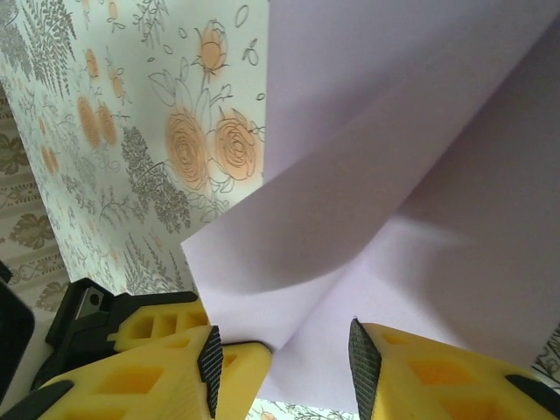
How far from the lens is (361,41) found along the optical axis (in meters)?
0.089

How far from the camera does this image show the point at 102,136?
0.253 m

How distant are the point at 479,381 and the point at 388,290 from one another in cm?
4.7

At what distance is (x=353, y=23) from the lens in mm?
89

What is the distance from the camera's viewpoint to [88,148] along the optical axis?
0.287 m

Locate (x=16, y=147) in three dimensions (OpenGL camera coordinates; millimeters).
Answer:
(-450, 105, -571)

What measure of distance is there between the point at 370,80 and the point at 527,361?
0.082 meters

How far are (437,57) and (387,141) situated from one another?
21mm

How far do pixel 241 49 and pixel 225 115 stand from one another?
0.090ft

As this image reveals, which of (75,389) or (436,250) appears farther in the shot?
(436,250)

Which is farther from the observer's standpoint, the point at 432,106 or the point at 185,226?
the point at 185,226

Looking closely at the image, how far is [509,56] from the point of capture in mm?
68

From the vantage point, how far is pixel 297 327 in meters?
0.143

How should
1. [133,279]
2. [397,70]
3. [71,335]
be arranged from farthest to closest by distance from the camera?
[133,279]
[71,335]
[397,70]

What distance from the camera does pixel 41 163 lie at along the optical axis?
1.505ft

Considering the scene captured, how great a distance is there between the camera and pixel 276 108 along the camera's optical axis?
0.118m

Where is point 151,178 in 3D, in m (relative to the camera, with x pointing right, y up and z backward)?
(-0.081, 0.019, -0.212)

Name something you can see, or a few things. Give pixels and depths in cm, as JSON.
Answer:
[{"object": "sheet", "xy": [419, 173], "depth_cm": 8.7}]
